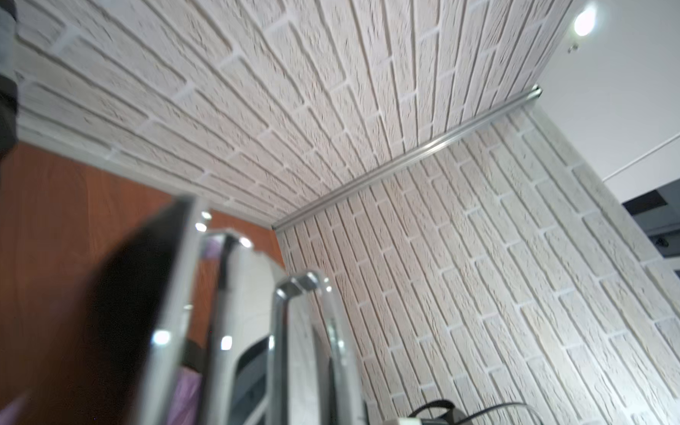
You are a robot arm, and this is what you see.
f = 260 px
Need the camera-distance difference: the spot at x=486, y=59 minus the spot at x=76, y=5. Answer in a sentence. Depth difference is 37.0 cm.
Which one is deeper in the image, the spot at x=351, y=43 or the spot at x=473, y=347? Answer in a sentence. The spot at x=473, y=347 is further.
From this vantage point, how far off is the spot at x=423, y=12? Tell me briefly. Roughly 47.4 cm from the viewpoint.
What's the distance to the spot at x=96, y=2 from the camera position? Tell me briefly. 29.1 cm, roughly.
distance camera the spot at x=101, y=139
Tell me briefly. Estimated at 42.0 cm.
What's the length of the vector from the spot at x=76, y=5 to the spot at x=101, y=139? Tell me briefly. Straight line: 20.3 cm.
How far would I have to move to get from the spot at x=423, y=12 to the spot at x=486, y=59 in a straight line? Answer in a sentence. The distance is about 27.5 cm.
